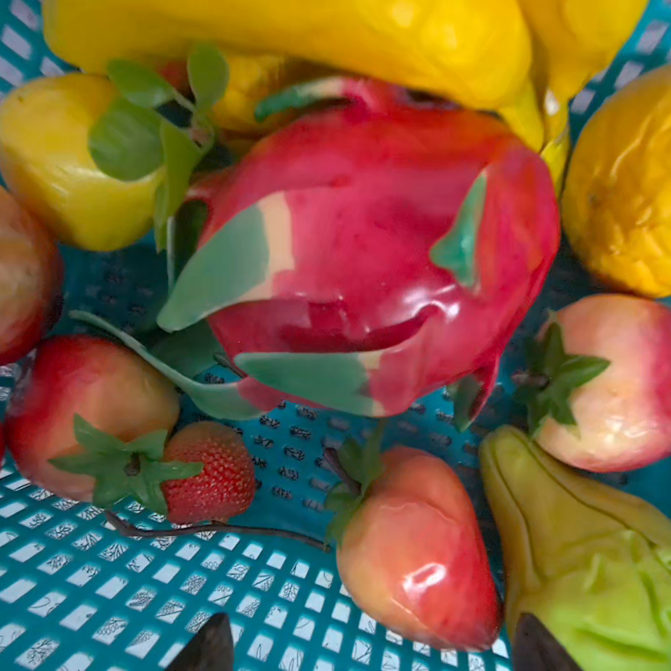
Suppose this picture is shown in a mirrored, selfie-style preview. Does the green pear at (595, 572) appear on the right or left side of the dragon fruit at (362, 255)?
left

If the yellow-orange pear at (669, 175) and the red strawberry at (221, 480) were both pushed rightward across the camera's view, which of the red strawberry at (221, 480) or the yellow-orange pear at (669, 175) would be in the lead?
the yellow-orange pear

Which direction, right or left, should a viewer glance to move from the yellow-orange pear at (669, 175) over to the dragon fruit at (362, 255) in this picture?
left

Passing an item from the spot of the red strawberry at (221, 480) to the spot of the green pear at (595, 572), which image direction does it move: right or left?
right

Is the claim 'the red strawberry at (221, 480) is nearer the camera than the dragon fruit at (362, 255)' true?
no

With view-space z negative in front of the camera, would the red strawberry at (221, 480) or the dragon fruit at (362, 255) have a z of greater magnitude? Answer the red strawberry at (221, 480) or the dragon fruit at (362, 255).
the red strawberry

